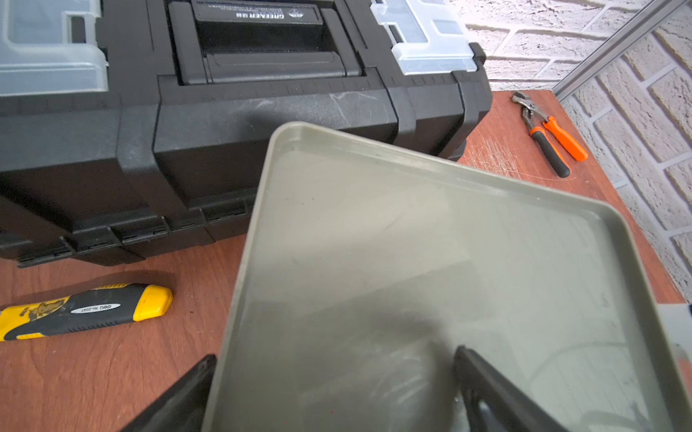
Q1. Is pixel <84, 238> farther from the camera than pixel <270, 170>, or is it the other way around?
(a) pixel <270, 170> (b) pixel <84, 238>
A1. b

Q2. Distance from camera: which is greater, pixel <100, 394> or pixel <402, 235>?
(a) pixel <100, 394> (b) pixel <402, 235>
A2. a

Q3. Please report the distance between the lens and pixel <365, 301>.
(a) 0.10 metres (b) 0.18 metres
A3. a

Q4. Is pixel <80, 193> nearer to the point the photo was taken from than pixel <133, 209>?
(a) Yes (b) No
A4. a

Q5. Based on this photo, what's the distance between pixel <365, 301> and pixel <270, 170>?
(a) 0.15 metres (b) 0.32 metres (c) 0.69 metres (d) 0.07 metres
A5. d

